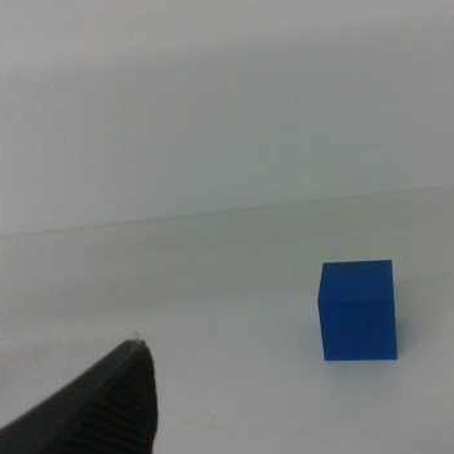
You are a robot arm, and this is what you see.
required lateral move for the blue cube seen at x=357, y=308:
Right.
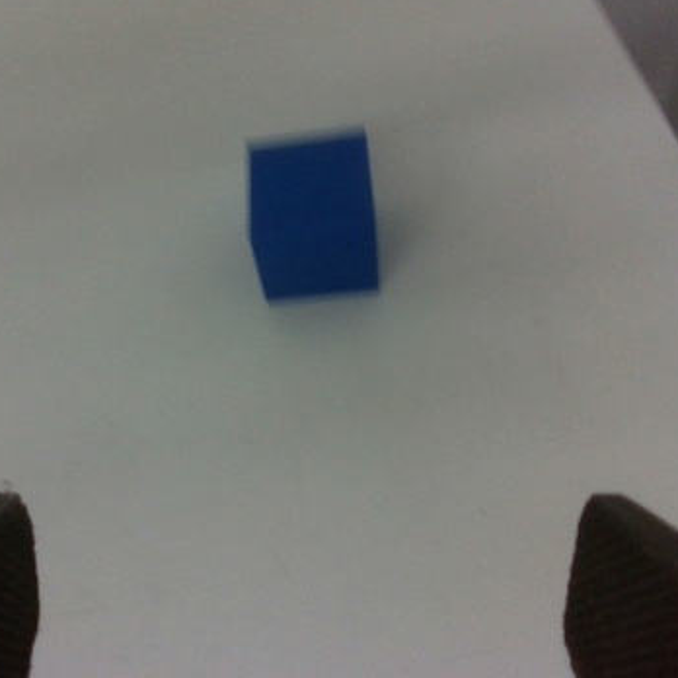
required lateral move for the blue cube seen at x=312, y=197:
Right.
